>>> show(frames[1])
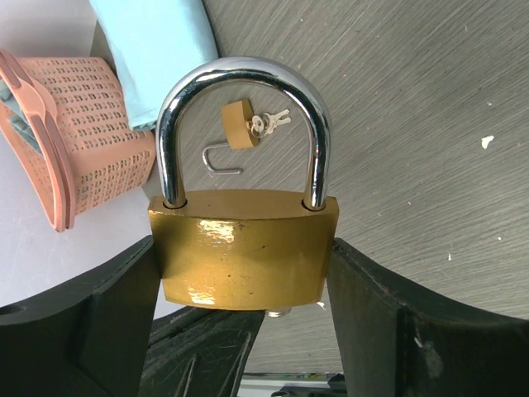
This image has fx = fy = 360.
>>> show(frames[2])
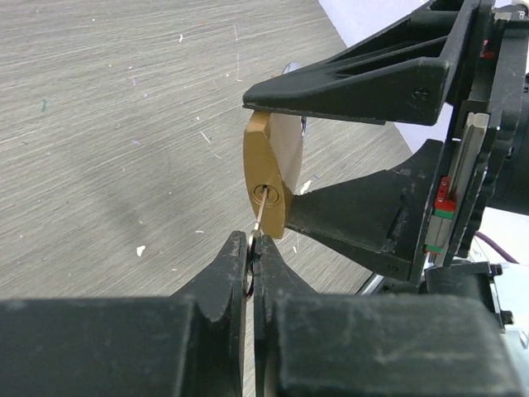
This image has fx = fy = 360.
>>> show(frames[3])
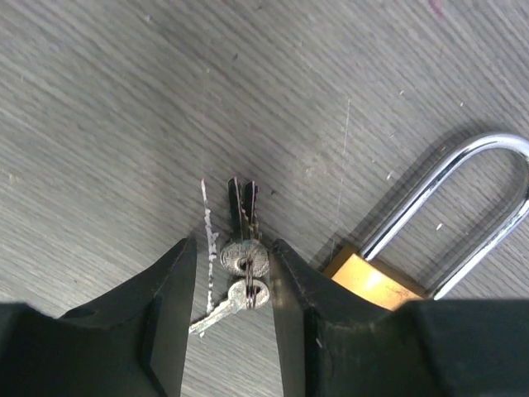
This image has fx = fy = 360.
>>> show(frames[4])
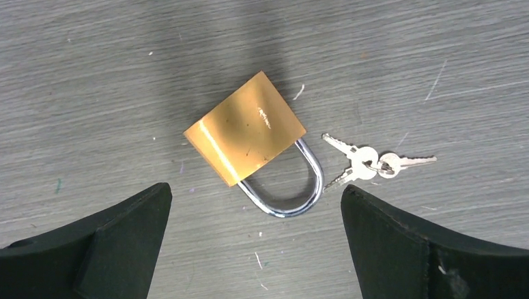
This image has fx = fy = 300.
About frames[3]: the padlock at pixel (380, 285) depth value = 147 millimeters
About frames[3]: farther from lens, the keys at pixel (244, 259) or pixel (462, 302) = the keys at pixel (244, 259)
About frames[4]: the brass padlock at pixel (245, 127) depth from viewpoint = 192 millimeters
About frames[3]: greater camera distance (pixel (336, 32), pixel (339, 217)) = pixel (339, 217)
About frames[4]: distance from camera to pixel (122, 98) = 200 millimeters
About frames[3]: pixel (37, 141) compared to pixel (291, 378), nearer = pixel (291, 378)
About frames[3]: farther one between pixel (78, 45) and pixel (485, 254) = pixel (485, 254)
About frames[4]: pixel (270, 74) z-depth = 197 millimeters
